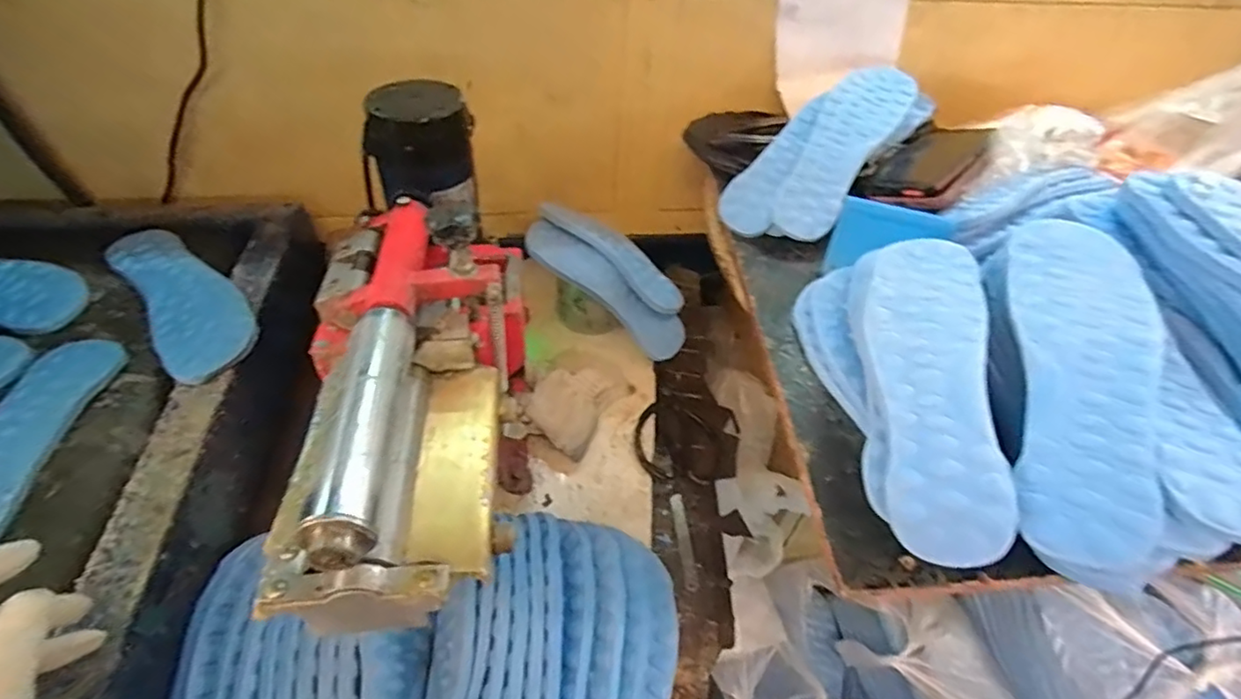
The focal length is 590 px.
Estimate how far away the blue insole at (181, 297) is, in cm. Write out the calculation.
Endpoints: (145, 230), (221, 371)
Physical span: about 16.0 cm
Span in pixels = sqrt((221 - 145)^2 + (371 - 230)^2) = 160 px
Depth = focal length * physical span / span in pixels = 590 * 16.0 / 160 = 59.0 cm
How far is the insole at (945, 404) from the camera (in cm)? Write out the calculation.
Endpoints: (902, 242), (951, 568)
Physical span: about 22.1 cm
Span in pixels = sqrt((951 - 902)^2 + (568 - 242)^2) = 330 px
Depth = focal length * physical span / span in pixels = 590 * 22.1 / 330 = 39.5 cm
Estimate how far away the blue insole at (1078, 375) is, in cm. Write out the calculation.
Endpoints: (1071, 222), (1107, 571)
Physical span: about 21.9 cm
Span in pixels = sqrt((1107 - 1071)^2 + (571 - 222)^2) = 351 px
Depth = focal length * physical span / span in pixels = 590 * 21.9 / 351 = 36.8 cm
